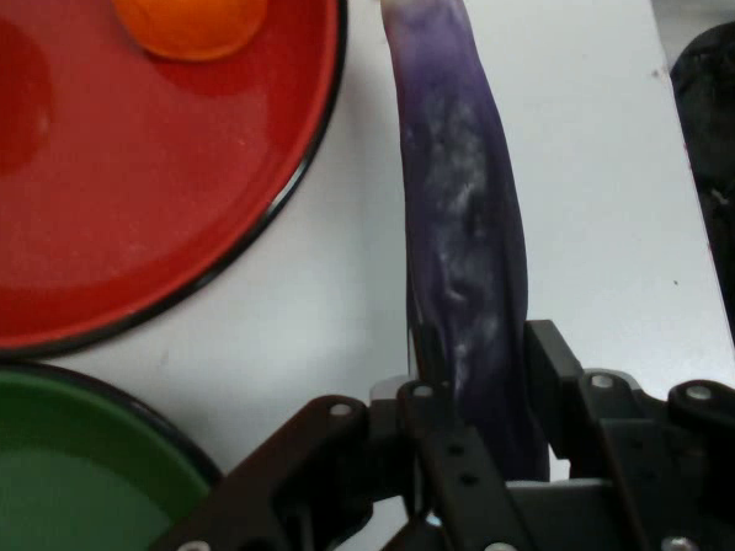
At which pixel can you see the green plate, and how far away, in centimetres?
Answer:
(72,479), 26.5 cm
Can you see the counter? (yes/no)
Answer:
yes
In three-dimensional space, how far apart are the spot at pixel (164,55) and the tangerine at pixel (190,15)?
Answer:
3.1 cm
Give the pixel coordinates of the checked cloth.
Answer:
not in this picture
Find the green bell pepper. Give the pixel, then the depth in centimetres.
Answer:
not visible
Is an eggplant visible? (yes/no)
Answer:
yes
